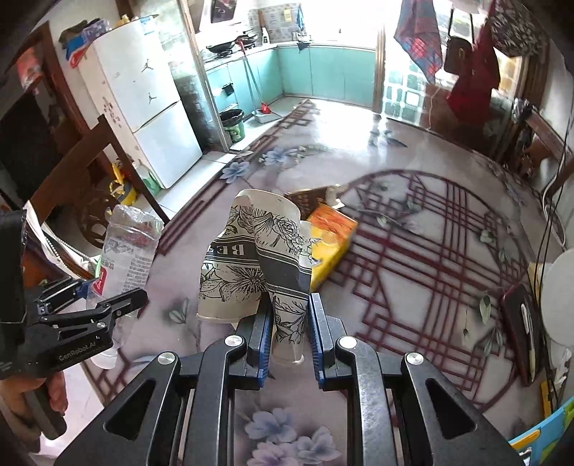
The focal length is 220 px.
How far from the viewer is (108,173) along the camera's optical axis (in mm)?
1428

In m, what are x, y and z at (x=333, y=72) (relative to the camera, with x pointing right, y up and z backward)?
(0.522, 1.920, -1.934)

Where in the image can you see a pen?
(530, 337)

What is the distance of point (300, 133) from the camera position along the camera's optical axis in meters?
0.475

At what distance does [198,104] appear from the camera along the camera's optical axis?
1495 mm

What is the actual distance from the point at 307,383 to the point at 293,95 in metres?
3.047

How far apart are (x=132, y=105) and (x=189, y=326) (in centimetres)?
160.8

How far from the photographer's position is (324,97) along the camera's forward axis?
2.277 m

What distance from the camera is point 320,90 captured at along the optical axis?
2.215 metres

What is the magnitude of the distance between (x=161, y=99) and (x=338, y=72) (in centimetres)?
187.5

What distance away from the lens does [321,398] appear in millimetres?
196

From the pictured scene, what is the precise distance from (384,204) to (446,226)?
0.117 m

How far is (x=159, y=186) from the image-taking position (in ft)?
5.405

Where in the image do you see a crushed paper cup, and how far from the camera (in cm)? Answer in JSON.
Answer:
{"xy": [251, 261], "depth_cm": 12.4}

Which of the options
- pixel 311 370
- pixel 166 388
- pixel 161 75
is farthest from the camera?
pixel 161 75

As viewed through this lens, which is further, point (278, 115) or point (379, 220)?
point (278, 115)

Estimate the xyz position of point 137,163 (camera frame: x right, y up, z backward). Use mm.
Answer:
(-1268, 663, -1463)

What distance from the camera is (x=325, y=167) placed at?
395 millimetres

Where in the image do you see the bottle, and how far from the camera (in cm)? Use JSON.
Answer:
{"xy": [126, 257], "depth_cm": 15.6}

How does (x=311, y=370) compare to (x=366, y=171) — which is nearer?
(x=311, y=370)
